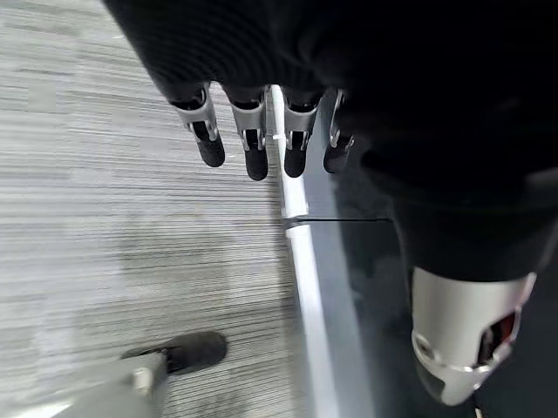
The scene depth at pixel 159,256 is twenty inches.
Measured from the camera, pixel 288,345 is twenty-one inches away.
Between pixel 44,369 and pixel 219,147, the one closer to the camera is pixel 219,147.
The vector from pixel 159,256 to pixel 219,147 has a length of sixteen inches.
distance from pixel 183,189 to pixel 128,155 is roughly five inches
The camera is separated from pixel 229,343 by twenty inches.
